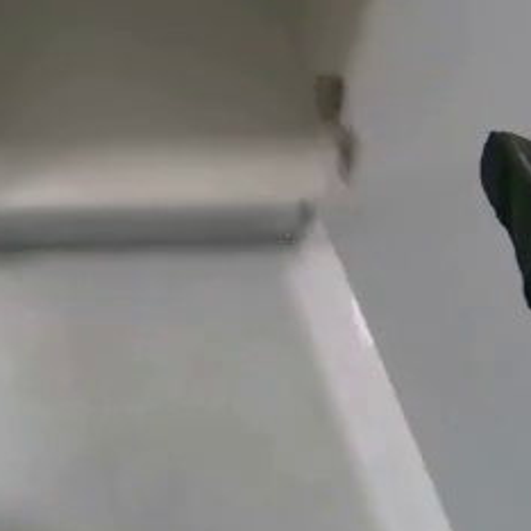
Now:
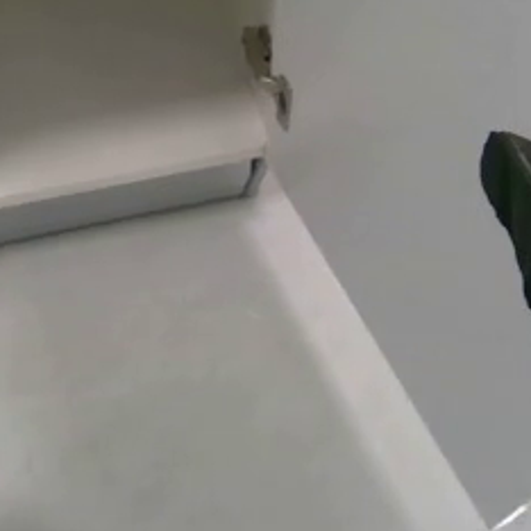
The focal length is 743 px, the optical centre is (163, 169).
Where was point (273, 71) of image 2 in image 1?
[341, 120]
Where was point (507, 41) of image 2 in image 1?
out of view
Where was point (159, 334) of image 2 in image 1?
[184, 363]
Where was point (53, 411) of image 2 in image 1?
[66, 419]
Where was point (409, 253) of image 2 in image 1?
[452, 324]
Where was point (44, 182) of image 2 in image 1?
[97, 193]
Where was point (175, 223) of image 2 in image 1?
[217, 256]
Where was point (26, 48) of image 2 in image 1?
[101, 61]
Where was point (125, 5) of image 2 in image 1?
[204, 35]
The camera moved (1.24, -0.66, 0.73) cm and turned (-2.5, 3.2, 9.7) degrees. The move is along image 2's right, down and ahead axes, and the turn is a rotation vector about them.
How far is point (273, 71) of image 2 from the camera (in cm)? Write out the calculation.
Match in image 1: (341, 120)
Lens distortion: small
Corrected for the turn = (341, 120) rotated by (2.5, -3.2, -9.7) degrees = (285, 63)
Parallax in x = 285 - 273 = 12 px
Pixels from centre = 285 - 163 = 122 px
Depth = (focal length * move right - pixels from centre * move ahead) / parallax = (743 * 1.24 - 122 * 0.73) / 12 = (921.32 - 89.06) / 12 = 832.26 / 12 = 69.4 cm
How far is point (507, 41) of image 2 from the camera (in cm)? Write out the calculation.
Match in image 1: out of view, so can't triangulate
Depth by eye ≈ 35.6 cm
